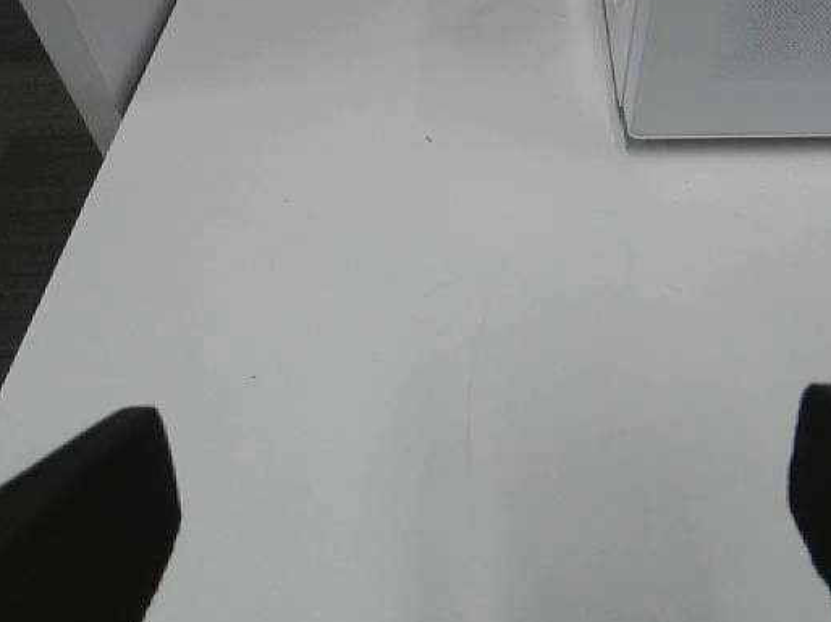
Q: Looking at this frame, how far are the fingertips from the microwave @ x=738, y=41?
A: approx. 405 mm
